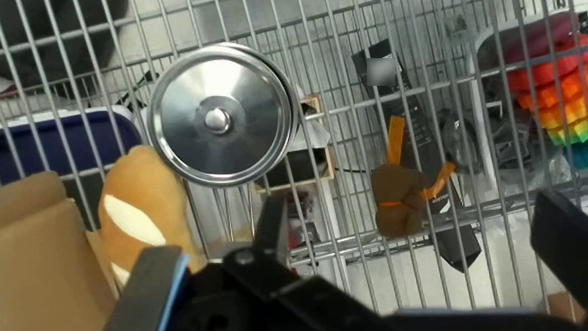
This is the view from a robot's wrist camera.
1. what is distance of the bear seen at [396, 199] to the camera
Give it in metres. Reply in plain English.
Relative to the camera, the bear seen at [396, 199] sits at a depth of 0.378 m.
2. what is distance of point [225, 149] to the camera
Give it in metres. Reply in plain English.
Relative to the camera, point [225, 149] sits at a depth of 0.323 m.
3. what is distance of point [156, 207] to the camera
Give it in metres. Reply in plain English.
Relative to the camera, point [156, 207] sits at a depth of 0.317 m.
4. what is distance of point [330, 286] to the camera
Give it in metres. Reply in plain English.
Relative to the camera, point [330, 286] sits at a depth of 0.097 m.
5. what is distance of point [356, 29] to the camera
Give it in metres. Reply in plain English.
Relative to the camera, point [356, 29] sits at a depth of 0.984 m.
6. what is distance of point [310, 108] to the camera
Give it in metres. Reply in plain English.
Relative to the camera, point [310, 108] sits at a depth of 0.730 m.
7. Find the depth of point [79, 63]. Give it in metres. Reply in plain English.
The picture puts point [79, 63] at a depth of 1.002 m.
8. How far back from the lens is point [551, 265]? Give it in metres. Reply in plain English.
The z-distance from the camera to point [551, 265] is 0.144 m.
